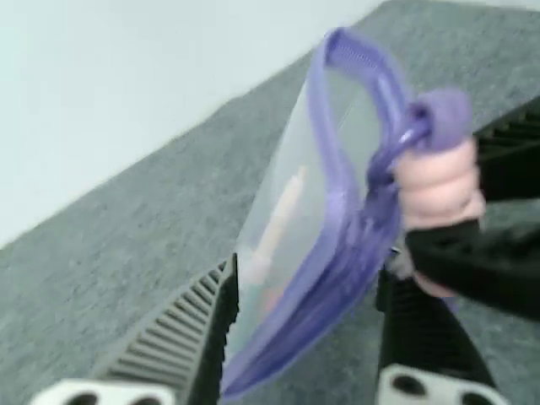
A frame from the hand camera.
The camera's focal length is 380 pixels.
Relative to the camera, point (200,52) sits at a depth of 50.5 centimeters.
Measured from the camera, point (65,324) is 33.9 centimeters away.
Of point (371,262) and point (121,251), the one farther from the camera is point (121,251).
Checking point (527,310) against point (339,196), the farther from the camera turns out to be point (339,196).
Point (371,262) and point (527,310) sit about 5.9 centimeters from each other.
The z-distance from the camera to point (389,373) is 7.9 centimeters.
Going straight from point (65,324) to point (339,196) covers 32.2 centimeters.
